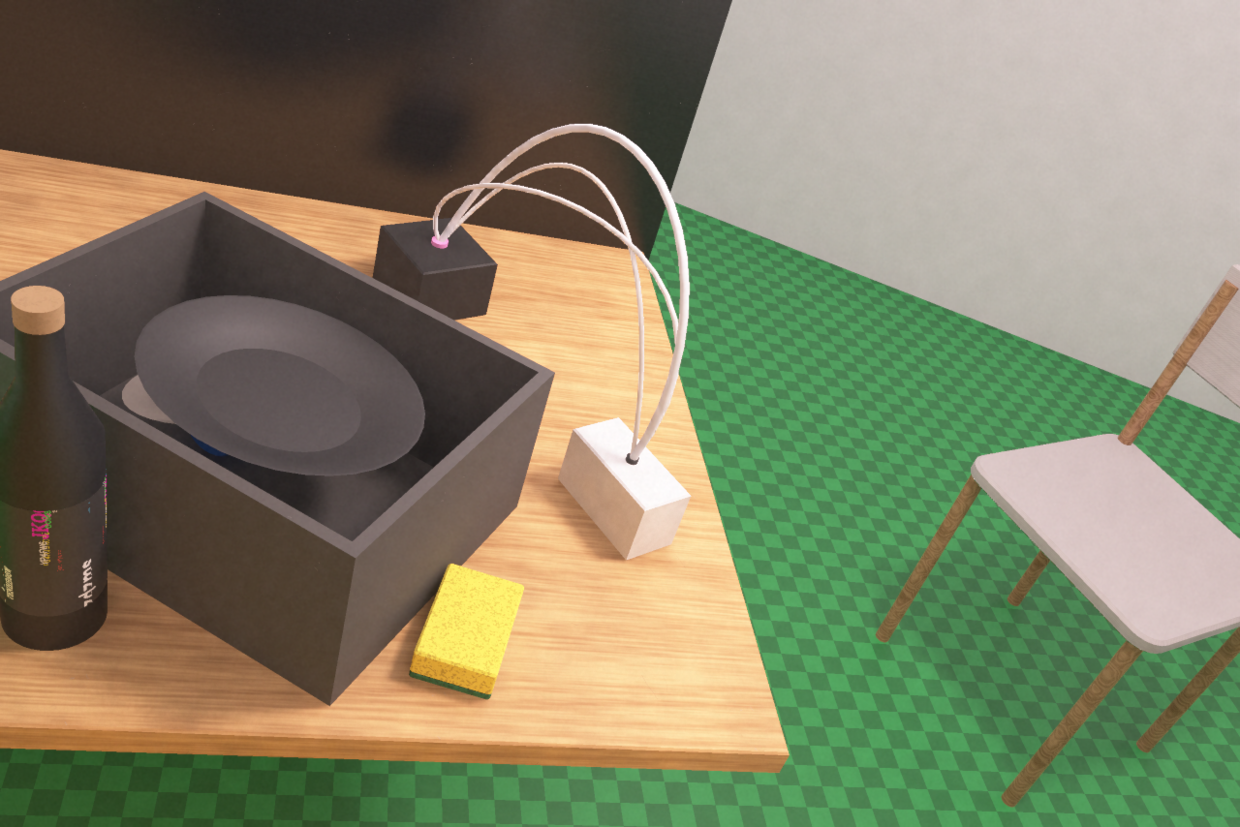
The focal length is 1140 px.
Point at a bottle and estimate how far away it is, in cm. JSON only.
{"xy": [49, 488], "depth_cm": 77.4}
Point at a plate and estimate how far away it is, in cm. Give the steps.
Pixel: (279, 385)
Edge pixels: (135, 344), (423, 426)
Size in the image = sqrt((423 - 135)^2 + (426 - 344)^2) = 299 px
Physical size: about 24.2 cm
Distance from the camera = focal length * physical size / size in the image = 1140 * 24.2 / 299 = 92.3 cm
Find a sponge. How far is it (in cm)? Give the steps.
Pixel: (467, 631)
Edge pixels: (427, 618), (507, 643)
Size in the image = sqrt((507 - 427)^2 + (643 - 618)^2) = 84 px
Physical size: about 7.0 cm
Distance from the camera = focal length * physical size / size in the image = 1140 * 7.0 / 84 = 95.0 cm
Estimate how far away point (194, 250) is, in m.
1.125
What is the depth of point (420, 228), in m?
1.350
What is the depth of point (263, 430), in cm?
93.4
